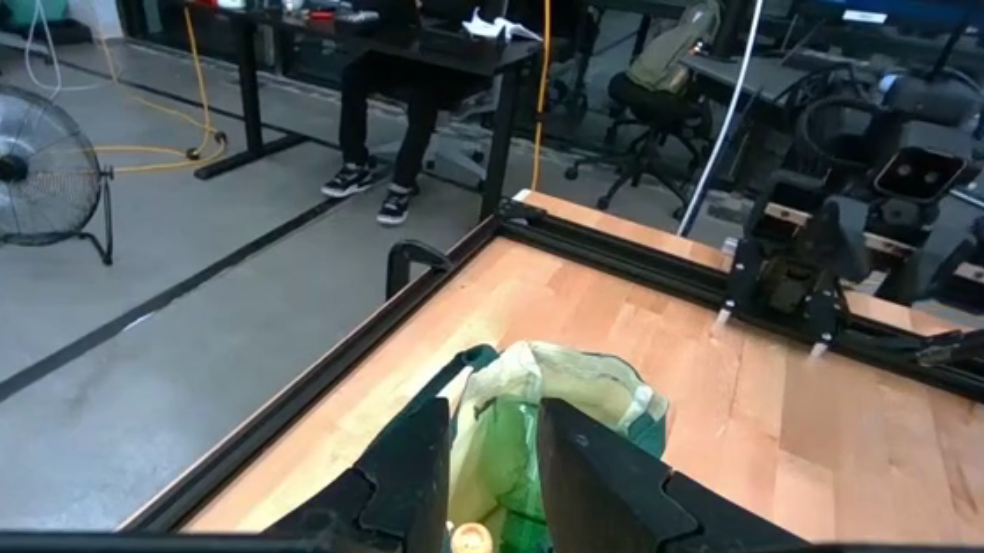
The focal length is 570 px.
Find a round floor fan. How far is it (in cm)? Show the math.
Position in the image: (16, 178)
Edge pixels: (13, 243), (17, 88)
Size in the image = sqrt((17 - 13)**2 + (243 - 88)**2) = 155 px
Real size ~ 53.8 cm
Depth = focal length * real size / size in the image = 570 * 53.8 / 155 = 197.8 cm
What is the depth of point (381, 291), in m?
2.195
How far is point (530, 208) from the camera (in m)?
0.859
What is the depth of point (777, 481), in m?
0.503
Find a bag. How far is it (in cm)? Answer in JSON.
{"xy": [657, 71], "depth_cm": 294.5}
